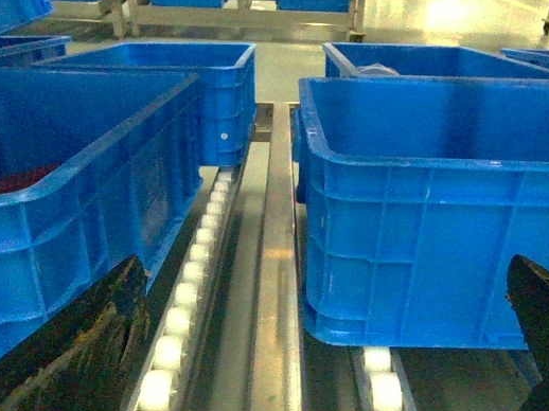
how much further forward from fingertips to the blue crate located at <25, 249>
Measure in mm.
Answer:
102 millimeters.
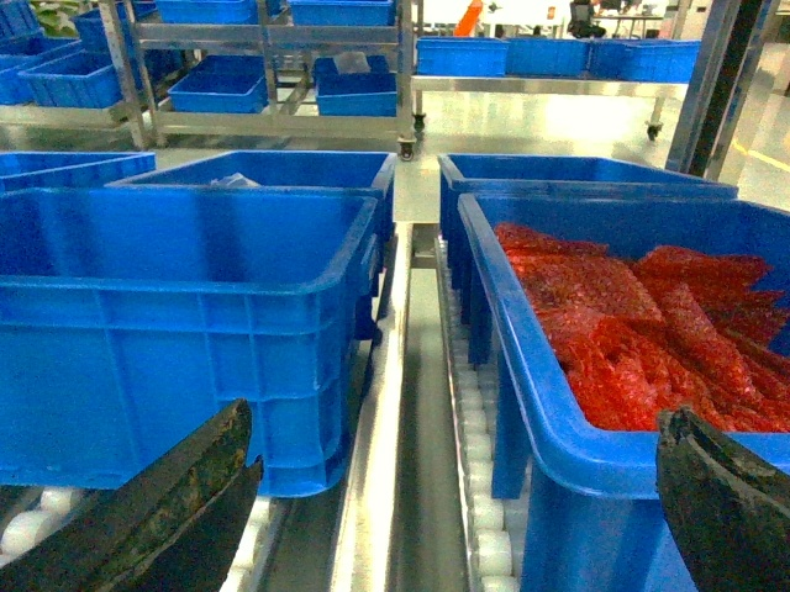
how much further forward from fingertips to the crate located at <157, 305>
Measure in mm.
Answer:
178 millimeters.
